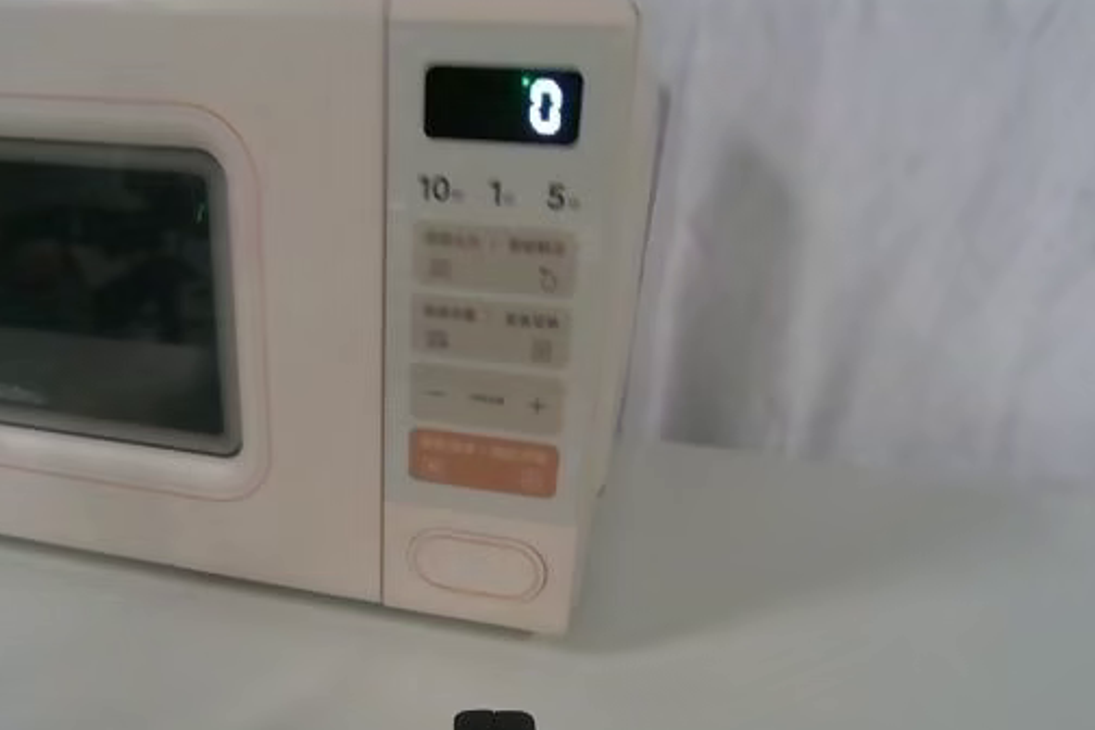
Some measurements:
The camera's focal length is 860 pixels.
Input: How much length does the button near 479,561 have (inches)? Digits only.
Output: 2.2
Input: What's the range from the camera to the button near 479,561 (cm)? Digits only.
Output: 34.3
